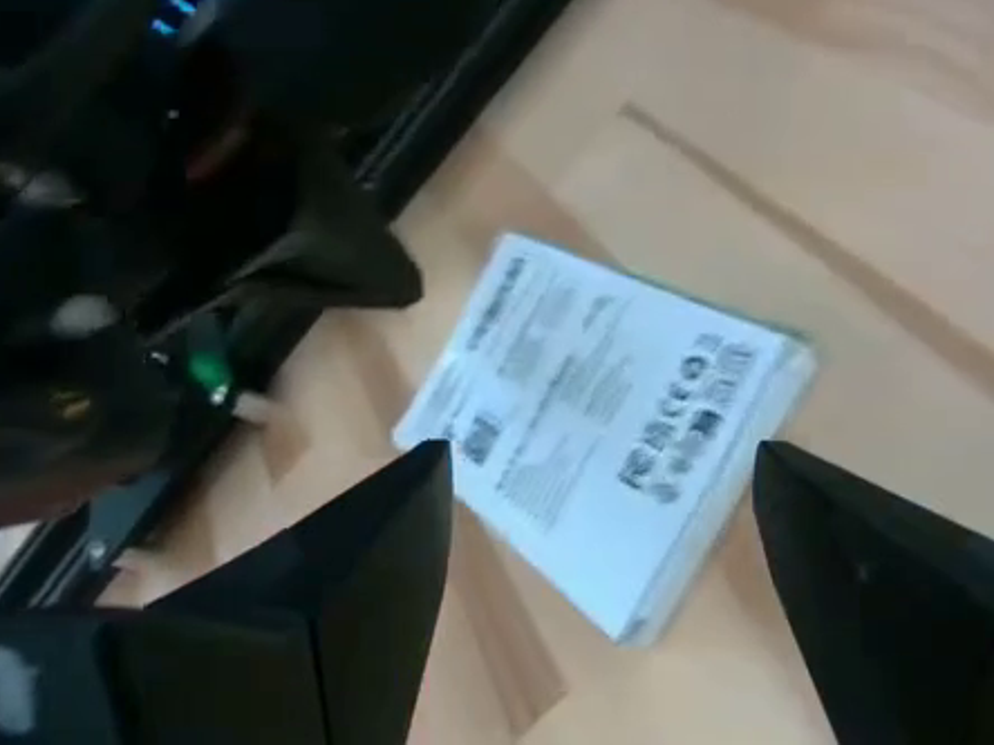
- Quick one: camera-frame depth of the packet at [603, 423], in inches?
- The camera is 8.9 in from the packet at [603, 423].
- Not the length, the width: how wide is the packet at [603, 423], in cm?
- Around 9.6 cm, I'd say.
